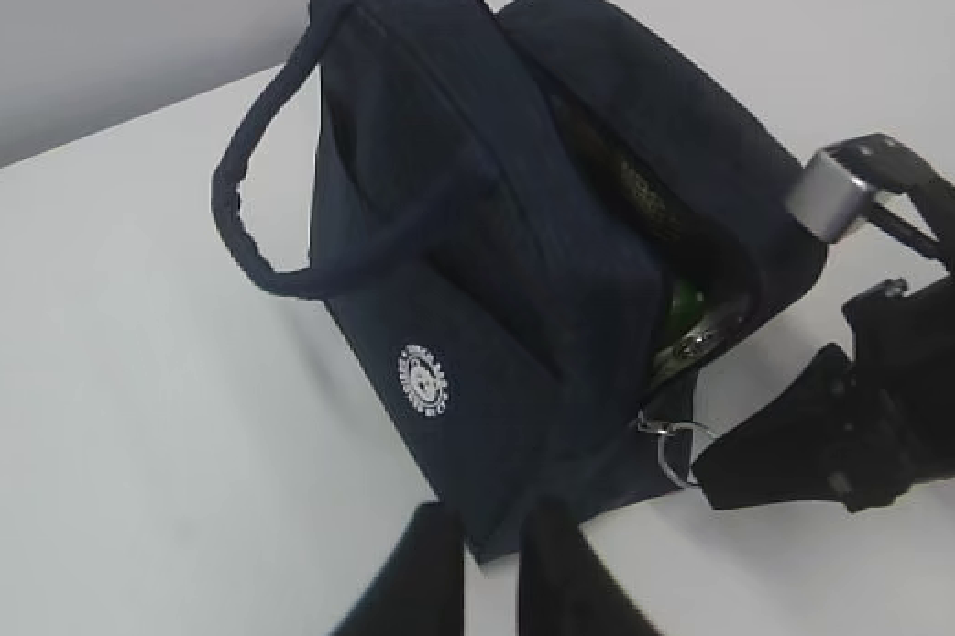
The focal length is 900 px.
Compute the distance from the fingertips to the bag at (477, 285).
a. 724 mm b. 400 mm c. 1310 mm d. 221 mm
d. 221 mm
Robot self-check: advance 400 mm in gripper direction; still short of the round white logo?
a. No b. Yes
a. No
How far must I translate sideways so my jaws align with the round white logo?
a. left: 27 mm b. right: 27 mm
a. left: 27 mm
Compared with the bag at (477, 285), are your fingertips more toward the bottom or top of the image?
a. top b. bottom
b. bottom
